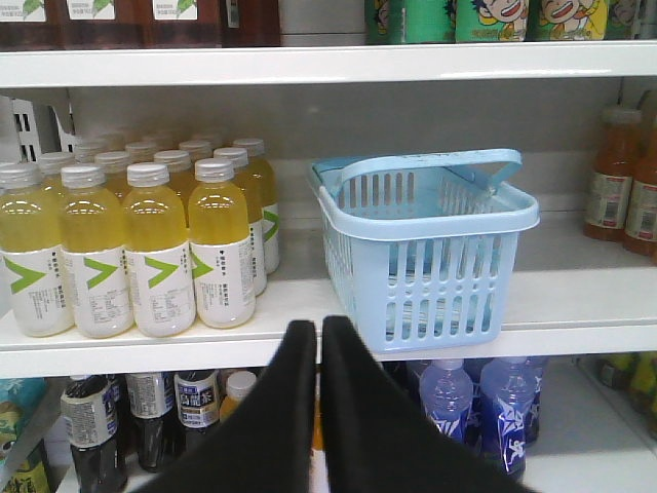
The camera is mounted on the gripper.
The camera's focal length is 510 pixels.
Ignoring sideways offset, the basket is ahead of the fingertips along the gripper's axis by 32.3 centimetres.
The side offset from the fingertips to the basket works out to 11.5 centimetres to the right.
